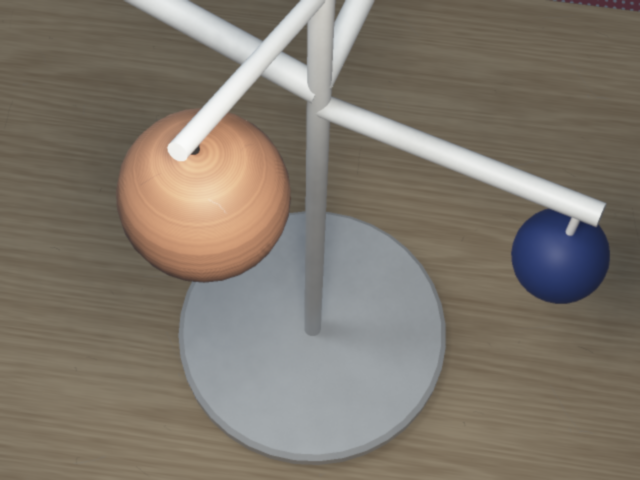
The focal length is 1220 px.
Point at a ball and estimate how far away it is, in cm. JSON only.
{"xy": [204, 199], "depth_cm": 37.1}
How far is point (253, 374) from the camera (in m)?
0.70
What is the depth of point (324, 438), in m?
0.69
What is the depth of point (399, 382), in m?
0.70
